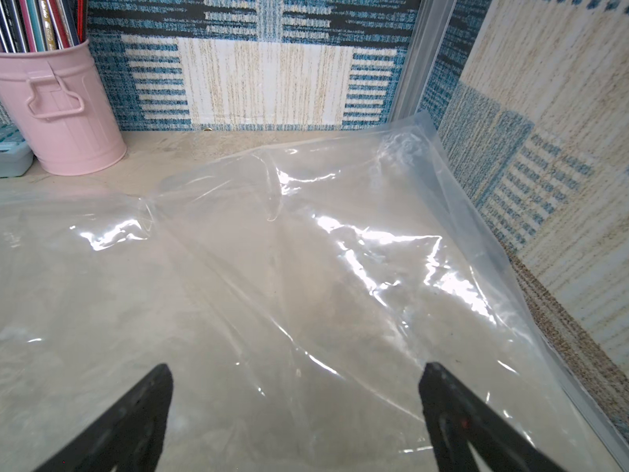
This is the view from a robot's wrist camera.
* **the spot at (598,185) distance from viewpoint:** 23cm
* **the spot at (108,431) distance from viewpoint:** 6cm
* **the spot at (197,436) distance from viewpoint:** 15cm
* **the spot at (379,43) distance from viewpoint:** 41cm
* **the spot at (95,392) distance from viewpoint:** 15cm
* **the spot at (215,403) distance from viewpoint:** 16cm
